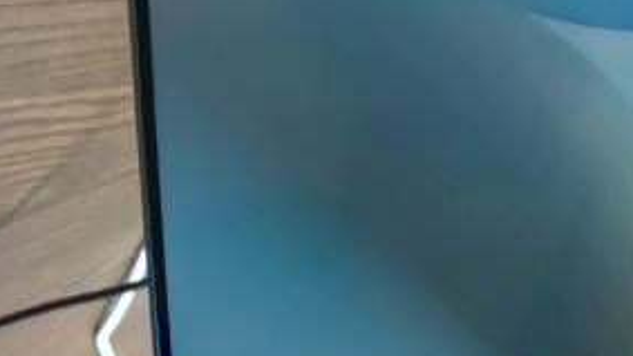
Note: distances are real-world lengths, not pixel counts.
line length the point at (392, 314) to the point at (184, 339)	2 centimetres
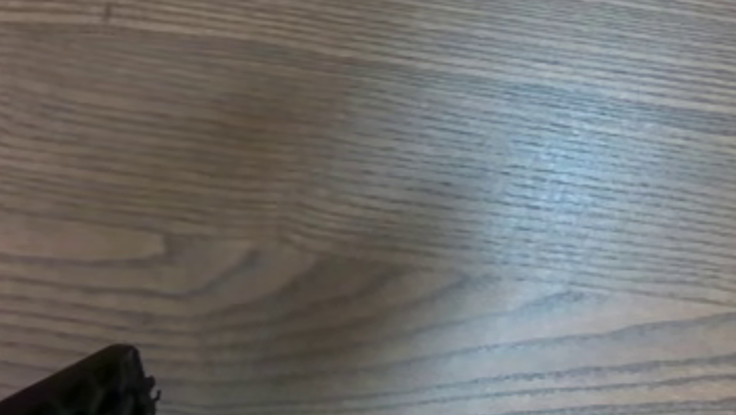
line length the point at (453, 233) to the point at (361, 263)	4 centimetres
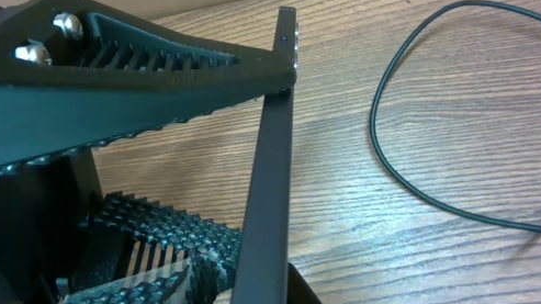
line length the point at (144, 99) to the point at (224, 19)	35 centimetres
